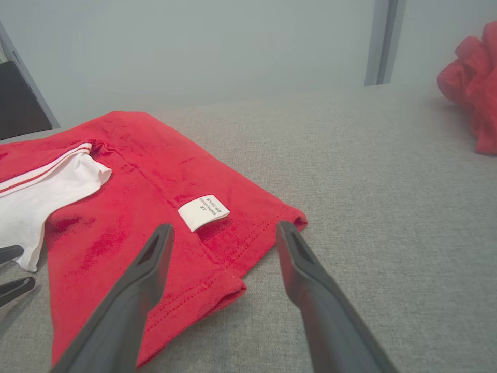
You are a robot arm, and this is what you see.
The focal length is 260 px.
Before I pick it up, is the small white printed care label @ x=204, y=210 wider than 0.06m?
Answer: no
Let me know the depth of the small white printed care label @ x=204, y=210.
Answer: 18cm
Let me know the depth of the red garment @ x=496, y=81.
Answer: 20cm
